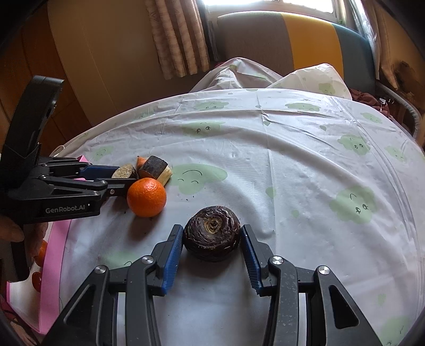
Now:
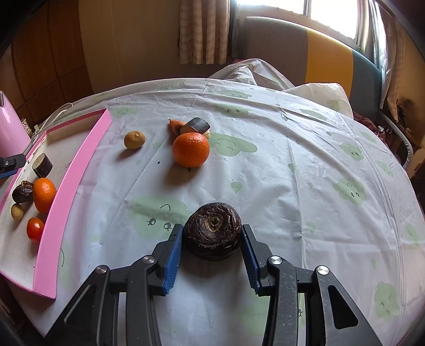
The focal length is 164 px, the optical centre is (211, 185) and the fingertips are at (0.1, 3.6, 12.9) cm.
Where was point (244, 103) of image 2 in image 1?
[217, 115]
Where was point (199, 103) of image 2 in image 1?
[169, 128]
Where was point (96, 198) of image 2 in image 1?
[77, 255]
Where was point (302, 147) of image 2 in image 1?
[287, 158]
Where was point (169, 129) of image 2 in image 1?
[136, 169]
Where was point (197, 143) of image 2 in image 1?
[145, 193]
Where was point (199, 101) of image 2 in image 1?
[168, 125]
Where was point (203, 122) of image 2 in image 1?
[159, 161]
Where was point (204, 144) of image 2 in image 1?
[153, 192]
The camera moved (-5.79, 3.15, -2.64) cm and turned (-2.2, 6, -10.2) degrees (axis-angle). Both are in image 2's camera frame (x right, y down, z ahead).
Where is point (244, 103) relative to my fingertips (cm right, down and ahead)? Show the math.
Same point in image 1: (217, 115)
Lens distortion: too large to triangulate
Estimated depth ≈ 28.3 cm
Right of the camera ≈ 6.4 cm
Down from the camera ≈ -15.8 cm
Offset = (right, down, depth) - fingertips = (6.4, -15.8, 28.3) - (0.1, 3.6, 12.9) = (6.3, -19.4, 15.4) cm
If I closed now, would that point be between the fingertips? no
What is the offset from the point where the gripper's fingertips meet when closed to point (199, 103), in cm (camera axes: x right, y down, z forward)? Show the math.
Same point in image 1: (169, 128)
Lens distortion: small
Corrected for the turn = (169, 128) rotated by (2.2, -6, 10.2) degrees = (161, 111)
Shift in x = 161 - 199 = -38 px
Pixels from centre = 161 - 211 = -50 px
Depth = (focal length · move right - pixels from centre · move ahead) / shift = (164 · (-5.79) - (-50) · (-2.64)) / (-38) = (-949.56 - 132) / (-38) = -1081.56 / (-38) = 28.5 cm
Right of the camera ≈ -2.2 cm
Down from the camera ≈ -15.9 cm
Offset = (right, down, depth) - fingertips = (-2.2, -15.9, 28.5) - (0.1, 3.6, 12.9) = (-2.3, -19.5, 15.6) cm
If I closed now, would that point be between the fingertips? no
